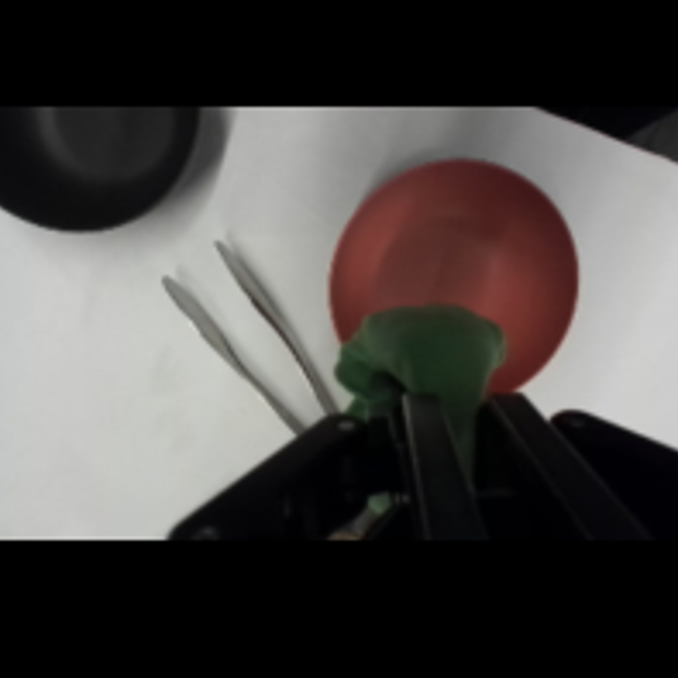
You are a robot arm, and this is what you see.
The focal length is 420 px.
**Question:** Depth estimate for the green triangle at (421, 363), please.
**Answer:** About 13 cm.

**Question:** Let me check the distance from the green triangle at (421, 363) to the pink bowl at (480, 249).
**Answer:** I'd say 23 cm.

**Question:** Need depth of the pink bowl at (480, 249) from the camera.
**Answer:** Roughly 33 cm.

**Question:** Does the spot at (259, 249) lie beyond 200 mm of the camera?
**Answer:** Yep

